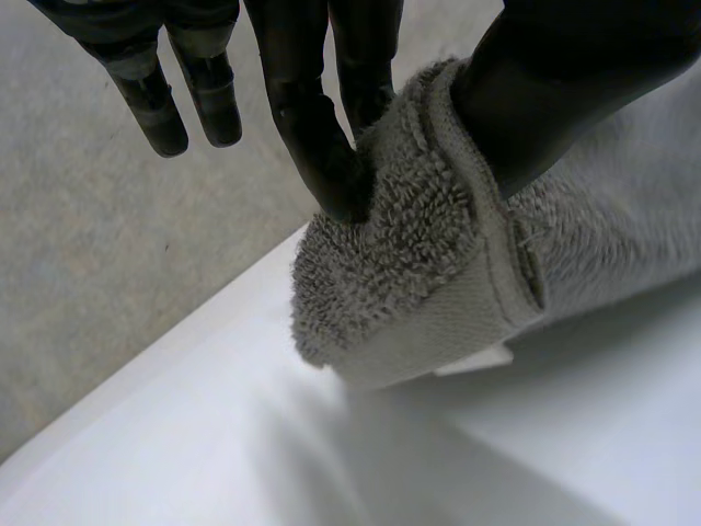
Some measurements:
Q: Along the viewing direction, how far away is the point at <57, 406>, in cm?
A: Its depth is about 58.1 cm.
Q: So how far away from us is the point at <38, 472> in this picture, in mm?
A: It's about 453 mm away.
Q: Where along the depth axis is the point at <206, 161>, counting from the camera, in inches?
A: That's 25.3 in.
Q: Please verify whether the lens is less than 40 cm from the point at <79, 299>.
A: No.
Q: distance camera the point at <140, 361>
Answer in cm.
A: Maybe 58.6 cm.
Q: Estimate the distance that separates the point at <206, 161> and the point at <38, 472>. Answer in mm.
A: Looks like 437 mm.
